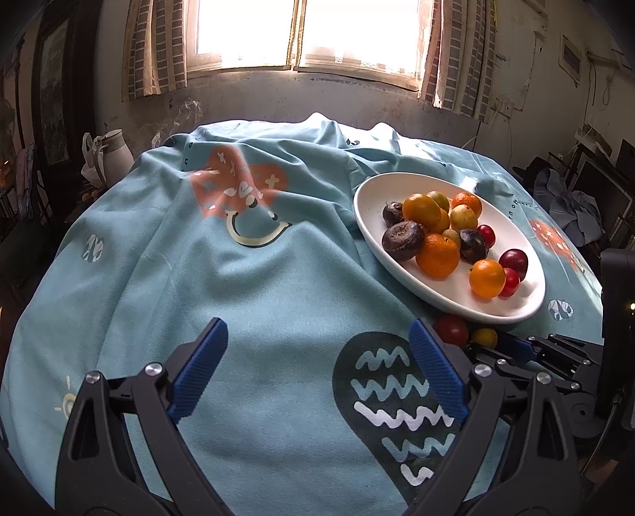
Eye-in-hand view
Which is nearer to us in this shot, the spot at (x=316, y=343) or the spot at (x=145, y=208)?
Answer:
spot at (x=316, y=343)
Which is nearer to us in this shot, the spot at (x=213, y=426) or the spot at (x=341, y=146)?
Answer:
spot at (x=213, y=426)
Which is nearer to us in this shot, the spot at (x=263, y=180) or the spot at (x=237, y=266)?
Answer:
spot at (x=237, y=266)
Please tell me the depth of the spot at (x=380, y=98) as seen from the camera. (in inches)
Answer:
34.5
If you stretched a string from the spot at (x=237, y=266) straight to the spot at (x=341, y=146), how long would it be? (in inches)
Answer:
13.0
